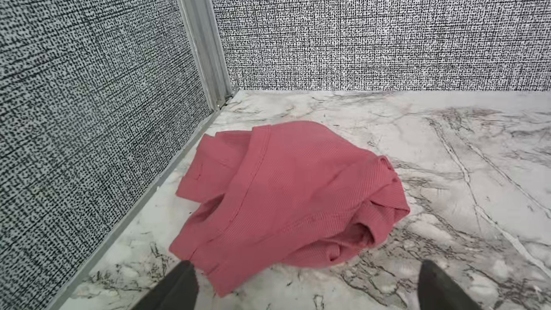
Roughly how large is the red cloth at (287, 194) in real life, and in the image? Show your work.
True size ≈ 18.7 cm
Opposite edges: (185, 223), (391, 165)
Size in pixels = √((391 − 185)² + (223 − 165)²) = 214 px
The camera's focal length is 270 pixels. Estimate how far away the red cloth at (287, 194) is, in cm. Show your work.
Distance from the camera = focal length × true size / size in pixels = 270 × 18.7 / 214 = 23.6 cm
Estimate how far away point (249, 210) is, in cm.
23.9
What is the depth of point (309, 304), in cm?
20.2
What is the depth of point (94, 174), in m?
0.315
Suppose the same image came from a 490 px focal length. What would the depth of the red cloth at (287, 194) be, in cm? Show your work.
Distance from the camera = focal length × true size / size in pixels = 490 × 18.7 / 214 = 42.8 cm
